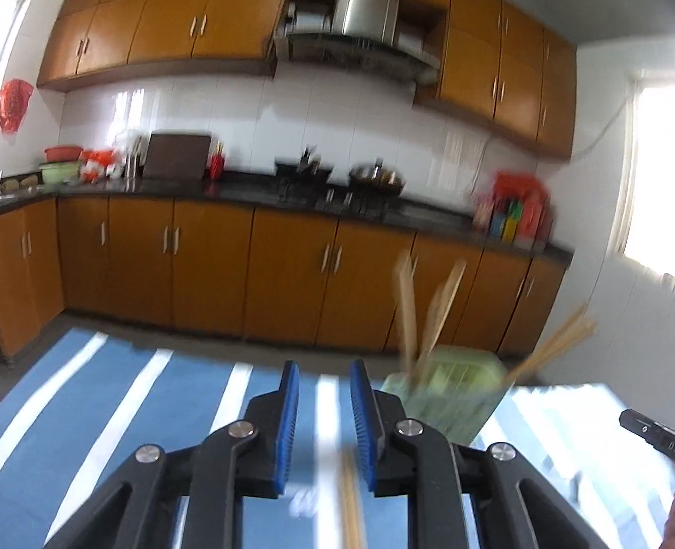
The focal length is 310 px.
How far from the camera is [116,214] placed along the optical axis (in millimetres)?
1204

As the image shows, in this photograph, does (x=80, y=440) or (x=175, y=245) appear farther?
(x=175, y=245)

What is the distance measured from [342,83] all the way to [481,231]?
4.252 feet

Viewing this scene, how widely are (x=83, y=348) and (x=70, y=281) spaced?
4.655ft

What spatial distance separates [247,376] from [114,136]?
198.9 centimetres

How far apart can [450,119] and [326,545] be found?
2.22m

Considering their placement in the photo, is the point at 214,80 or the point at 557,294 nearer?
the point at 214,80

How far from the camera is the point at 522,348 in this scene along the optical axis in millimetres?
1821

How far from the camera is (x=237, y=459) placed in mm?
64

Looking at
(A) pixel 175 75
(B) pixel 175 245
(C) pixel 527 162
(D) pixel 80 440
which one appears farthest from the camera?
(C) pixel 527 162

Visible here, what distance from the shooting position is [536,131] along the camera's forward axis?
153.3 cm

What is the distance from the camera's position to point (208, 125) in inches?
64.78

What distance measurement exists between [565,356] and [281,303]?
179.4cm

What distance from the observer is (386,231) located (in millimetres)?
1430

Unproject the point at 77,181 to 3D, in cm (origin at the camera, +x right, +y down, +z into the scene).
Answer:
(-158.1, -61.1, 133.1)

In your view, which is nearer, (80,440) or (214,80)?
(80,440)

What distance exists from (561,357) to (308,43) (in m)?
2.35

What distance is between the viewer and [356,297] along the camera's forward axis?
152.8 cm

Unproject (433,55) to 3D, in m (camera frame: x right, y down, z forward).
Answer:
(0.585, -1.328, 1.453)

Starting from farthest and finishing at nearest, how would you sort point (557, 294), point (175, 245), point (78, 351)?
point (557, 294)
point (175, 245)
point (78, 351)

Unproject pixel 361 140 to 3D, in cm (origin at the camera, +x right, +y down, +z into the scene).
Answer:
(15.4, -84.3, 180.9)

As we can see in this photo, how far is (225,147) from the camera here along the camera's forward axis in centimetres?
170.8

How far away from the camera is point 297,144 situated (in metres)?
1.77
